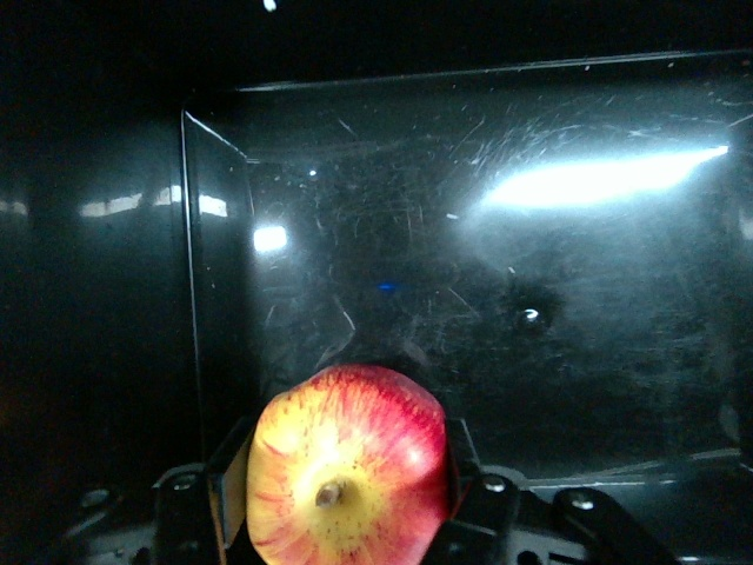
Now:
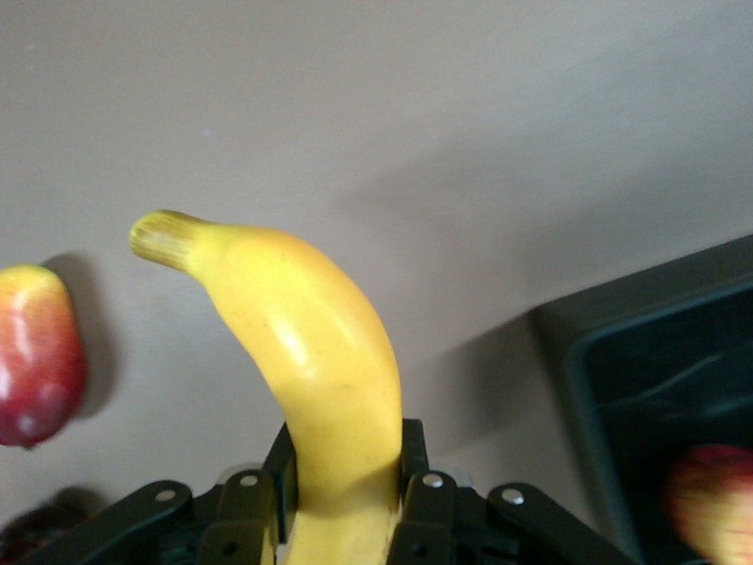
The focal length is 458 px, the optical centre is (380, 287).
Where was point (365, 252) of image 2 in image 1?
out of view
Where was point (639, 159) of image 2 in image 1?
out of view
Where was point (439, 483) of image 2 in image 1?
on the gripper
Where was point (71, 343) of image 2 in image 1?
out of view
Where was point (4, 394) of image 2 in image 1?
out of view
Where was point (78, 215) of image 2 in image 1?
out of view
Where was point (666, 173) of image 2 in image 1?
out of view
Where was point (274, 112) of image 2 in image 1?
out of view
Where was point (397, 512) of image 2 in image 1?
moved
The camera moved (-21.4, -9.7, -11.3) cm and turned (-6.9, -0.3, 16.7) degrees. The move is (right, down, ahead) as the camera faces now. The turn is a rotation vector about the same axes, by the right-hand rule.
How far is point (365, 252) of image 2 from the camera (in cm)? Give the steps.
Same point in image 1: out of view, so can't triangulate
Depth by eye: about 30.8 cm
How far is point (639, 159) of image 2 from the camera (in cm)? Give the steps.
Same point in image 1: out of view, so can't triangulate
Depth by eye: about 29.2 cm
